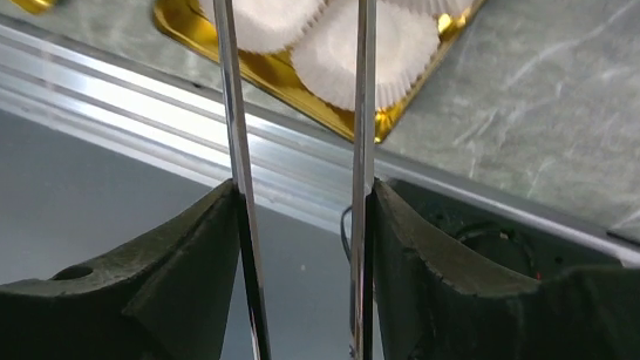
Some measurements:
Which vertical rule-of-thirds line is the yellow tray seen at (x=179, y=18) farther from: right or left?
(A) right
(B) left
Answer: A
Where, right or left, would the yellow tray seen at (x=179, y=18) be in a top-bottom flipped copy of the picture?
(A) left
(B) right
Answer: A
